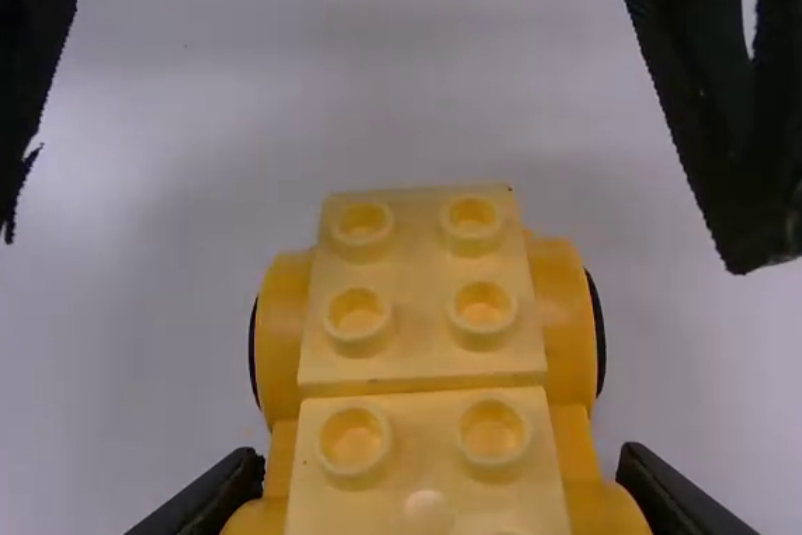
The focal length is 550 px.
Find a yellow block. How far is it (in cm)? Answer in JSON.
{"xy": [427, 493], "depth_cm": 6.1}
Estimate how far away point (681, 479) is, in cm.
7.7
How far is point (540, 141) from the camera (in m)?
0.170
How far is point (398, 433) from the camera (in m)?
0.066
